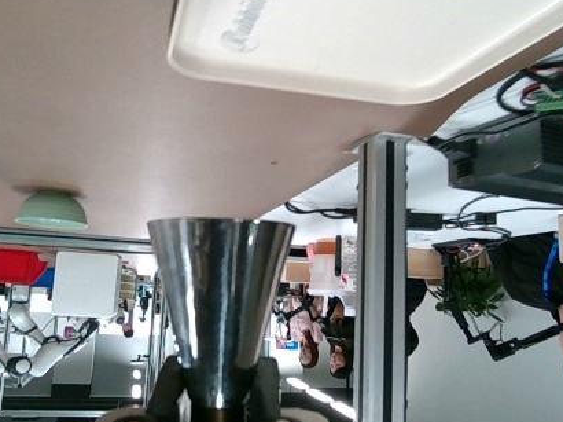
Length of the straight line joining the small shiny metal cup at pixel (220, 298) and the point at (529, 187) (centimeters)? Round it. 51 cm
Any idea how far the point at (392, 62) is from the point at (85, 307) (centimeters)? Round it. 219 cm
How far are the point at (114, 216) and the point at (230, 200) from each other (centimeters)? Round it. 42 cm
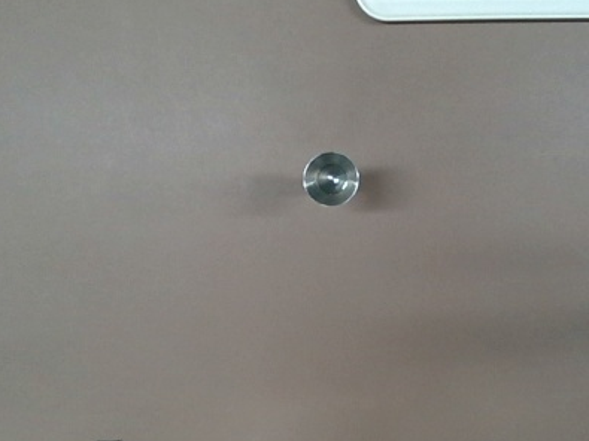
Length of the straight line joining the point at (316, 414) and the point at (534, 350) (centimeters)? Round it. 25 cm
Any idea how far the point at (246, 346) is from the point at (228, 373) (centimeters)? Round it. 4 cm
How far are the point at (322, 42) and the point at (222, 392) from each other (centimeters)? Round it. 39 cm
